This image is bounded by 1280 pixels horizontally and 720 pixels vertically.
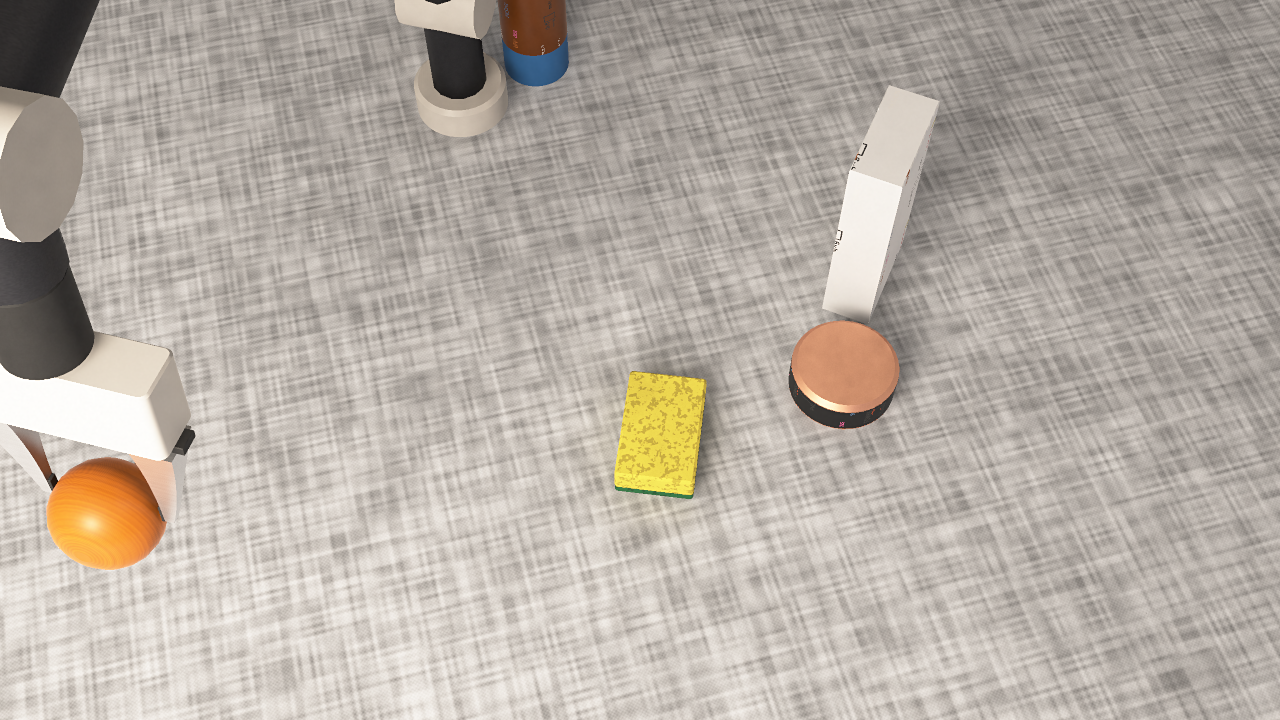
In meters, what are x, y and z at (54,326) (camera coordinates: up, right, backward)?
(0.016, -0.273, -0.672)

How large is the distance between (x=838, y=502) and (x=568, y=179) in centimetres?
38.3

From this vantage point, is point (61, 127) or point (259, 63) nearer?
point (61, 127)

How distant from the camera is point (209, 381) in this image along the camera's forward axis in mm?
1163

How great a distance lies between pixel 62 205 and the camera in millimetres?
625

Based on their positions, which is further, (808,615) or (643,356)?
(643,356)

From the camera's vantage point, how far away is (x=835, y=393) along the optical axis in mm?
1118

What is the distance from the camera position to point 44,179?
607mm

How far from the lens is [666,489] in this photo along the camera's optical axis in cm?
109.9

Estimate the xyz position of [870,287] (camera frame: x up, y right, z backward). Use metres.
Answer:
(0.058, 0.184, -1.150)

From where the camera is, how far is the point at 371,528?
43.10 inches

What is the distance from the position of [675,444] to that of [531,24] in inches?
16.22

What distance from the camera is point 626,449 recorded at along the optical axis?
1.100 m

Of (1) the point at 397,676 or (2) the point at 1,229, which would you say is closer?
(2) the point at 1,229

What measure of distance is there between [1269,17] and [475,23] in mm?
766

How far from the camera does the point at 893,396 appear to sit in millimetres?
1157

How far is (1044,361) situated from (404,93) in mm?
618
